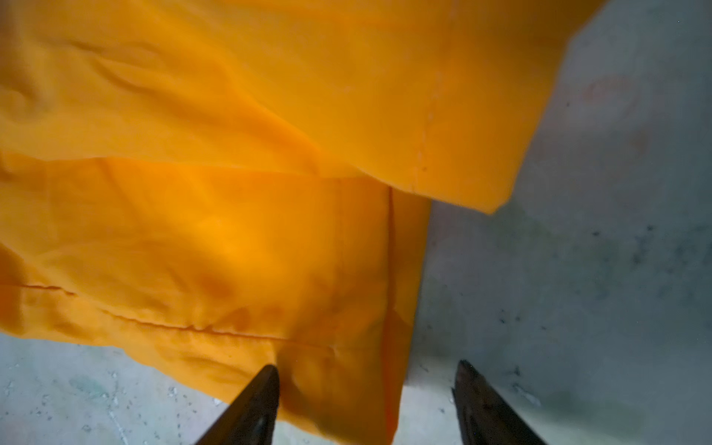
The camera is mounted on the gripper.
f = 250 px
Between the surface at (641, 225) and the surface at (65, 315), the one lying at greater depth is the surface at (65, 315).
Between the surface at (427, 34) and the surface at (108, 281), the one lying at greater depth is the surface at (108, 281).
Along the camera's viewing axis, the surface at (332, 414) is 9.8 cm out.
